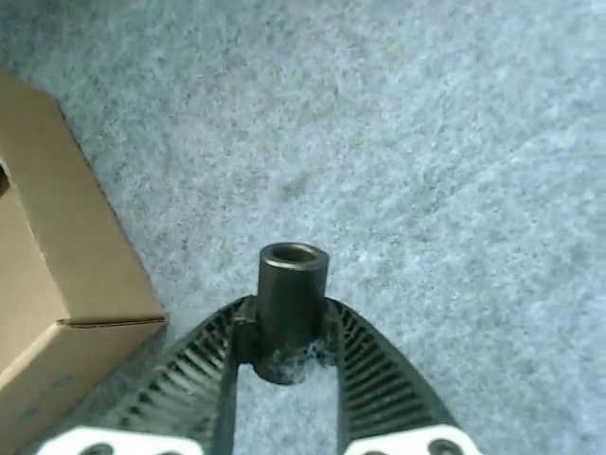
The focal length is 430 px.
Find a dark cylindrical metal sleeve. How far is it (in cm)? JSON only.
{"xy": [294, 269], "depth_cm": 10.4}
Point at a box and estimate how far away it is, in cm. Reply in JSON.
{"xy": [79, 305], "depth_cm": 14.7}
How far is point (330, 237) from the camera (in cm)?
16.2
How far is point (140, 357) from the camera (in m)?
0.188
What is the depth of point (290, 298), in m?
0.106
